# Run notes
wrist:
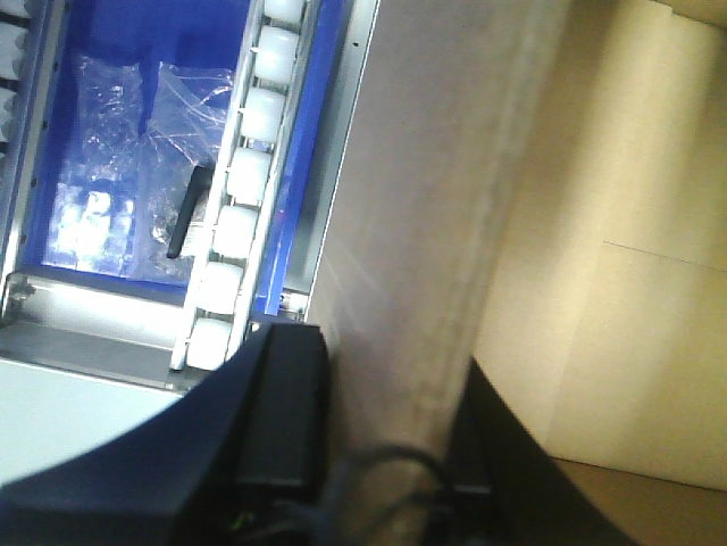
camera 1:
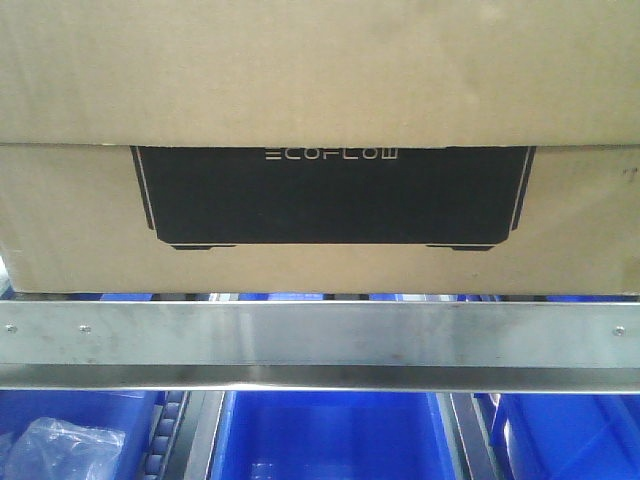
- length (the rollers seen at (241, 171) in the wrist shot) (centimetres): 3.3
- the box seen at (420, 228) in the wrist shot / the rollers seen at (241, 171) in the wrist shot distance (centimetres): 28.5
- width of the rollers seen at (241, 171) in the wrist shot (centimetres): 2.3
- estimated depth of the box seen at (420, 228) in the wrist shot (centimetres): 7.6
